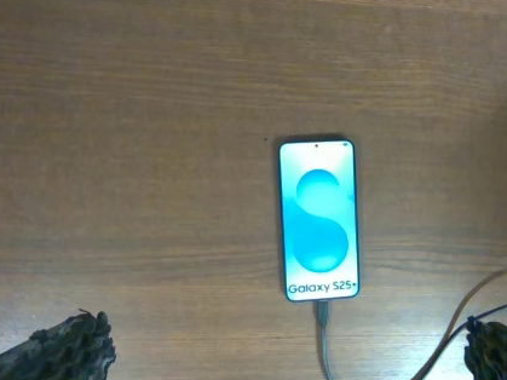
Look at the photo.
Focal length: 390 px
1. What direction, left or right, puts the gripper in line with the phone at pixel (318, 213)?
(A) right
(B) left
(A)
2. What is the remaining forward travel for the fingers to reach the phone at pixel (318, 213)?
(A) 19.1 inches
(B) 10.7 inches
(B)
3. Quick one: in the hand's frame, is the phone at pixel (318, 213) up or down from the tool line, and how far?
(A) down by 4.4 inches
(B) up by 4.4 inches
(A)
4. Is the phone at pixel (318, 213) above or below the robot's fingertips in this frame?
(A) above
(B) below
(A)
